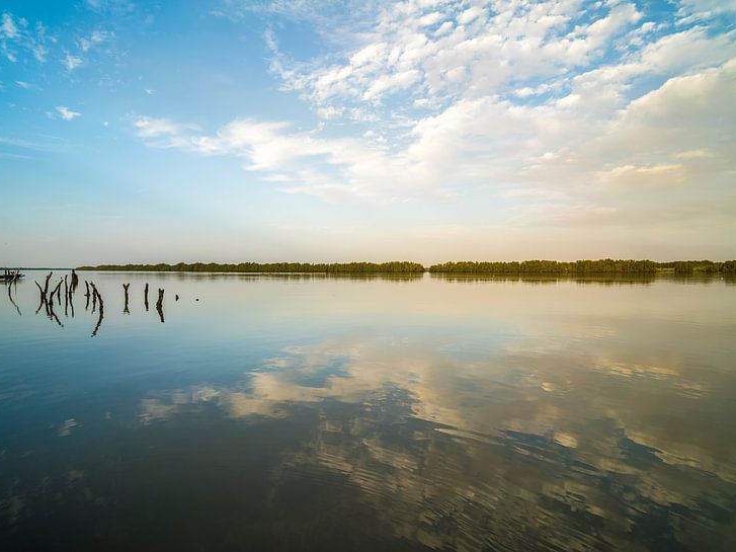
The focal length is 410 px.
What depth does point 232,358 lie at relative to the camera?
14.0 metres

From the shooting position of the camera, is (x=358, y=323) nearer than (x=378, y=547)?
No

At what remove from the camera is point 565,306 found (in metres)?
32.9

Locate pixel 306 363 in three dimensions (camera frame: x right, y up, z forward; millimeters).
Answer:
(-2031, -2860, 13337)

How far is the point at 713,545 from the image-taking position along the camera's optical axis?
4.64 m

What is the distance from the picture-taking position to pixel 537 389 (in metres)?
10.6

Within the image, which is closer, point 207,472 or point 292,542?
point 292,542

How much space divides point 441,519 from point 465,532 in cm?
32

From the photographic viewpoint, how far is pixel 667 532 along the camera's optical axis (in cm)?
485

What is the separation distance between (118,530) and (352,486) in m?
2.84

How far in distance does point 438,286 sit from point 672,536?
5923cm

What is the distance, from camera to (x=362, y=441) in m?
7.19

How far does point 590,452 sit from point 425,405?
10.8 ft

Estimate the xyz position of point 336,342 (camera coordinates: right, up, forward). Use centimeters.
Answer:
(-132, -279, 1699)

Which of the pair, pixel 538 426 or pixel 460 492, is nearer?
pixel 460 492

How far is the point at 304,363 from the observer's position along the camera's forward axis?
1333cm

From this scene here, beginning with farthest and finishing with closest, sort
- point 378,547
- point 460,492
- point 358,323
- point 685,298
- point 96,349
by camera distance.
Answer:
point 685,298, point 358,323, point 96,349, point 460,492, point 378,547

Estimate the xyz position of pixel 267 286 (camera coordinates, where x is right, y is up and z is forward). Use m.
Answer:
(-14.83, -1.59, 60.00)

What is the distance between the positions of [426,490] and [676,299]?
42809 millimetres

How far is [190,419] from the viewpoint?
319 inches

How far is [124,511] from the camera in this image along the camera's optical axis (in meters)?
4.92

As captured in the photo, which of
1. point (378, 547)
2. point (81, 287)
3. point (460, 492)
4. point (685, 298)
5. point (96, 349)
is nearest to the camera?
point (378, 547)

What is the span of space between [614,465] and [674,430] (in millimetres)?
2479
